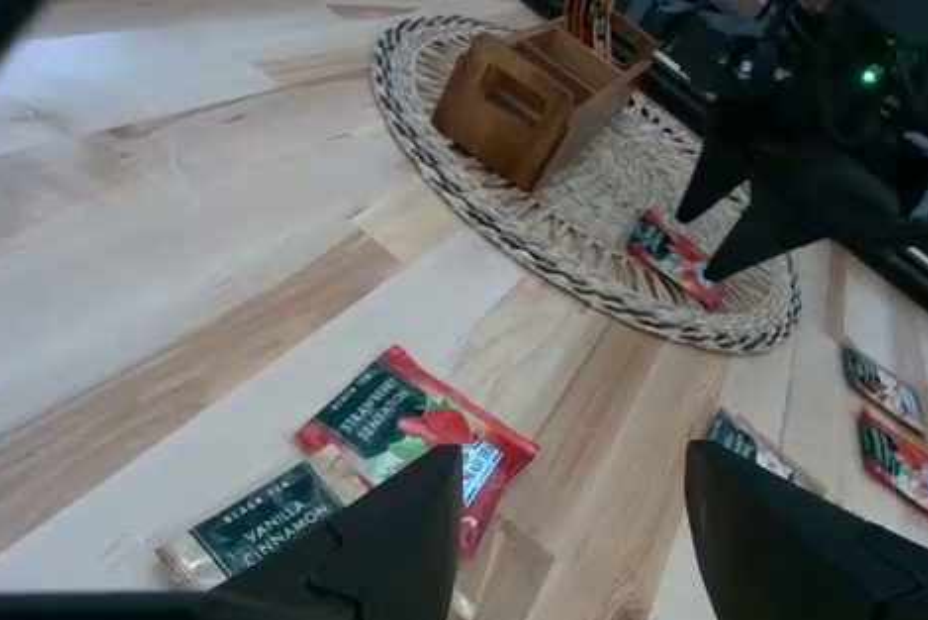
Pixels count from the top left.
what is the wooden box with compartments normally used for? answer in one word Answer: storage
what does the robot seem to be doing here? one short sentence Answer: it seems to be sorting tea packets, maybe into the wooden box.
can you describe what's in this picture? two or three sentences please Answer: a light wood surface has several small packets scattered on it, some red and some with dark green labels. a wooden box with compartments sits on a round woven mat, with another red packet lying on the mat. dark gripper fingers show at the bottom, and there's another dark pointed gripper at the upper right.
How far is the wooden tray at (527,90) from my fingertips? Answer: 12.5 in
